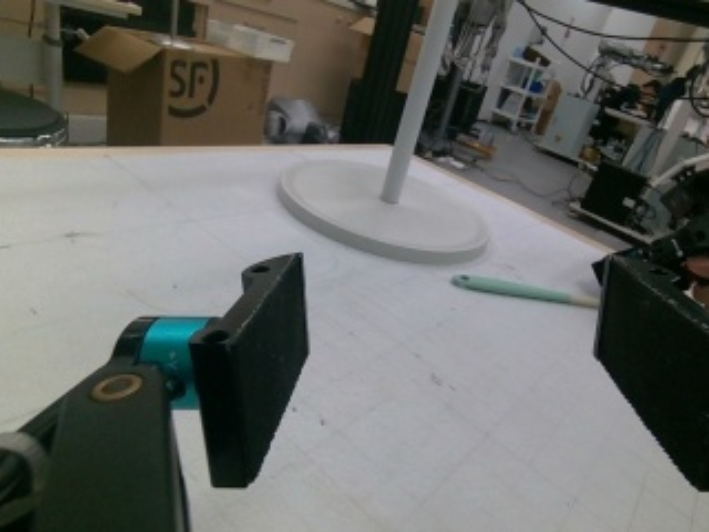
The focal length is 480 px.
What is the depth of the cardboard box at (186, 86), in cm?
168.5
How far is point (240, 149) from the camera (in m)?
0.514
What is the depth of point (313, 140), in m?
2.488
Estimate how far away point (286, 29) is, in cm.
283.1
